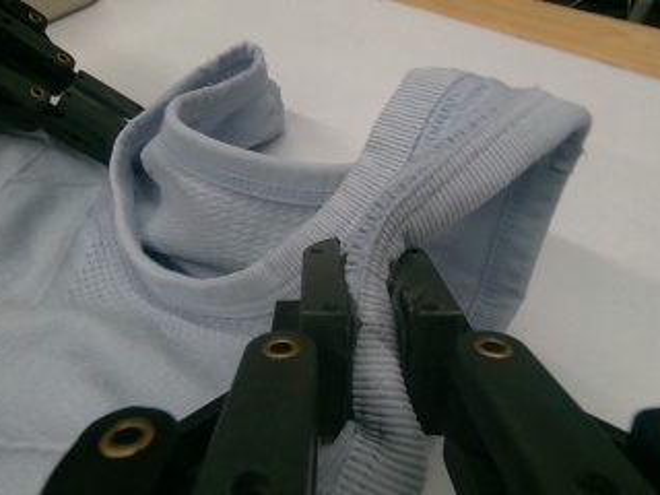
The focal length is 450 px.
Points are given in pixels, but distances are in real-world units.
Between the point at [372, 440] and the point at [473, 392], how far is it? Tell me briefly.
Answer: Just about 2.6 cm.
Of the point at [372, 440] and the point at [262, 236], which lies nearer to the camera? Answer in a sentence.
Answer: The point at [372, 440] is closer.
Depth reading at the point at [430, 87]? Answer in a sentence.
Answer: The camera is 11.8 cm from the point at [430, 87].
